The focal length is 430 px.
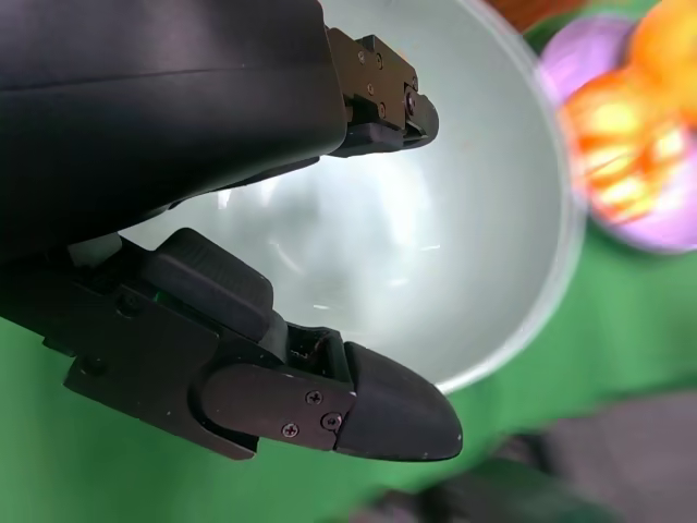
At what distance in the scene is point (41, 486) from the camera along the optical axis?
0.592ft

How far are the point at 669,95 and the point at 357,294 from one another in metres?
0.272

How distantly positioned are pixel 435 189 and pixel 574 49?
0.185 m

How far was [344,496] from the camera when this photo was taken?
21.2cm

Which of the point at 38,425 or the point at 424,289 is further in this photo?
the point at 424,289

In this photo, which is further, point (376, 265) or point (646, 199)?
point (646, 199)

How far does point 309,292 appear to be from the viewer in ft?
0.765

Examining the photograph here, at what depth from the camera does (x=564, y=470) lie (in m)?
0.250

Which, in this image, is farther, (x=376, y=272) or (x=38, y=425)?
(x=376, y=272)

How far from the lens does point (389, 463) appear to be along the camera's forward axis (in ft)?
0.733

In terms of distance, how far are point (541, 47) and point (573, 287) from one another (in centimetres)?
18.5

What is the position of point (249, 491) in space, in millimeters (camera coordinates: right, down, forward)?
(-50, 109, 201)

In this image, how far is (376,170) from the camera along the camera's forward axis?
0.848ft

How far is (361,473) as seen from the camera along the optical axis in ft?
0.712

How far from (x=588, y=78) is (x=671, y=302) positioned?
0.594ft

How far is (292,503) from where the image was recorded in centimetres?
20.5

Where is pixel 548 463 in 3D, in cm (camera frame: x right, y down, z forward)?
(11.3, 11.8, 24.9)

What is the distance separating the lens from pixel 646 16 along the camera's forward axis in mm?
331

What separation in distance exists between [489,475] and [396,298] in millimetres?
111

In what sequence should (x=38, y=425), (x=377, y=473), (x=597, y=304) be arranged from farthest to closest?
(x=597, y=304), (x=377, y=473), (x=38, y=425)

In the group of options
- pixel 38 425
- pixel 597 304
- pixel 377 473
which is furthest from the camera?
pixel 597 304

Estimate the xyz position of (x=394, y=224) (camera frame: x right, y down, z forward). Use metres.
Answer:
(0.023, -0.022, 0.254)

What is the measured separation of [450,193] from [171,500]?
0.697ft
